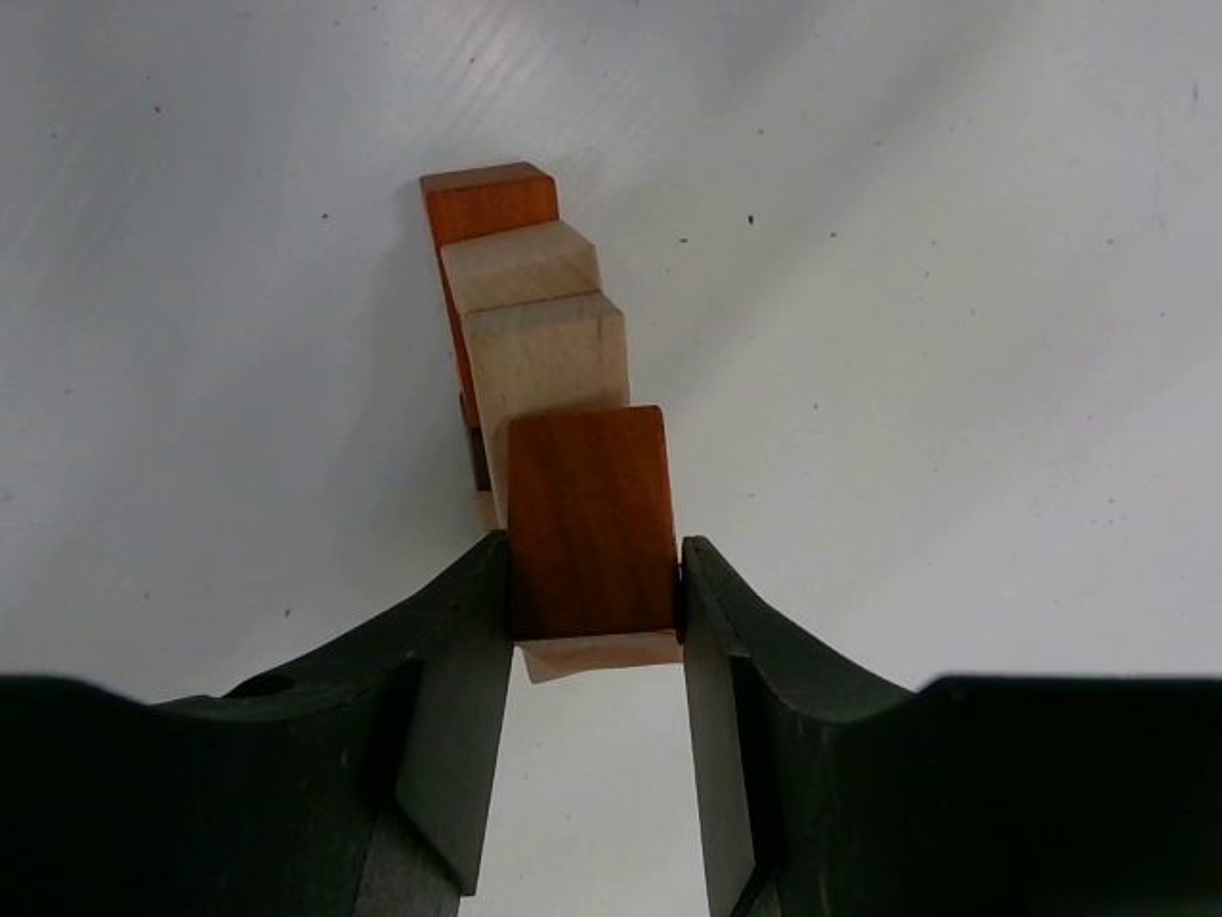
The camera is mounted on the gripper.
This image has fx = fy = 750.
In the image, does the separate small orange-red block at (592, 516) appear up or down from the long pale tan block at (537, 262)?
Down.
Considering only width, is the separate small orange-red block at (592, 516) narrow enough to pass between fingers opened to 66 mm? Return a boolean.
True
